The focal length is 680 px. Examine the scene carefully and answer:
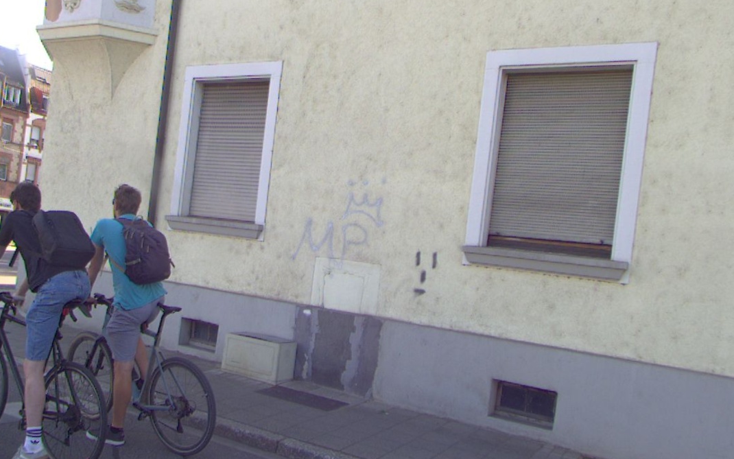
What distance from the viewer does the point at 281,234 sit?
795 cm

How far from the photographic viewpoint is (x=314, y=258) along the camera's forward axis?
7.74 meters

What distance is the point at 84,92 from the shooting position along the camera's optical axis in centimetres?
964

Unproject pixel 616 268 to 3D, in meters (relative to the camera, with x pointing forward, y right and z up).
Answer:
(6.22, 2.19, -0.34)

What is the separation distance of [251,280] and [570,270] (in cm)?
366

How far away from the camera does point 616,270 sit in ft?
20.5

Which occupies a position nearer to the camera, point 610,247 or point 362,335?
point 610,247

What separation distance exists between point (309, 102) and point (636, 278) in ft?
12.9

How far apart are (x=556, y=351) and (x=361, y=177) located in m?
2.70

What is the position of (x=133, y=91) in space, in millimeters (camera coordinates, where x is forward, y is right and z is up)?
(9222, -3249, 1844)

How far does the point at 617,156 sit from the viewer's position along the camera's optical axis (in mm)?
6587

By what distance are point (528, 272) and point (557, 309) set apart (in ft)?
1.38

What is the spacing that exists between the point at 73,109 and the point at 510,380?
724 centimetres

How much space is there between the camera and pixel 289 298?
7831 mm

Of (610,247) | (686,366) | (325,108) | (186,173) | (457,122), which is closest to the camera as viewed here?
(686,366)

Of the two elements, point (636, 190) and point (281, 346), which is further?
point (281, 346)

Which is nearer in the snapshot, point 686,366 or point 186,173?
point 686,366

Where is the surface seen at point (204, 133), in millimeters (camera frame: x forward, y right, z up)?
(8818, -2153, 1222)

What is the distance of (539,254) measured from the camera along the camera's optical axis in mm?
6523

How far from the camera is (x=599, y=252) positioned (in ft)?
21.5

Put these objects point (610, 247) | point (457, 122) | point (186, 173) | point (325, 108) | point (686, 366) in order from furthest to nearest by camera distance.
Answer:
point (186, 173) > point (325, 108) > point (457, 122) > point (610, 247) > point (686, 366)

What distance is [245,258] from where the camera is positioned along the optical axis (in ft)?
26.8

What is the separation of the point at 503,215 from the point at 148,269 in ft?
12.2
